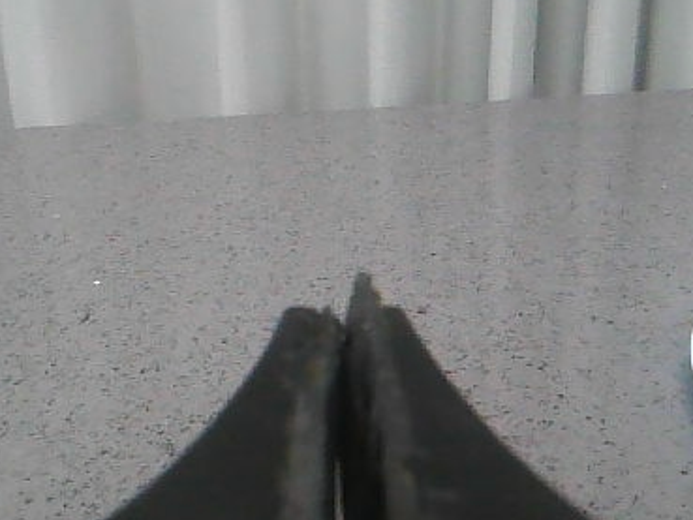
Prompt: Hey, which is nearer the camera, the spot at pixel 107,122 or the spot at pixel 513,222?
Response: The spot at pixel 513,222.

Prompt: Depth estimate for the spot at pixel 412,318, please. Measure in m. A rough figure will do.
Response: 0.49 m.

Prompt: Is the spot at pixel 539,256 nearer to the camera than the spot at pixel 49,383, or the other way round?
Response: The spot at pixel 49,383.

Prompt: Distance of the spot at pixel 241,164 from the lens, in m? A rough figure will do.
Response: 0.69 m.

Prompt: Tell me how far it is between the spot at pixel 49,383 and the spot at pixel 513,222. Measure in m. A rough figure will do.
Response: 0.30 m.

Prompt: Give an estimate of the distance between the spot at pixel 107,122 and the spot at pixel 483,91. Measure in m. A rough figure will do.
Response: 0.33 m.

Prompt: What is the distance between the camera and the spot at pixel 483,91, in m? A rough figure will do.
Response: 0.82 m.

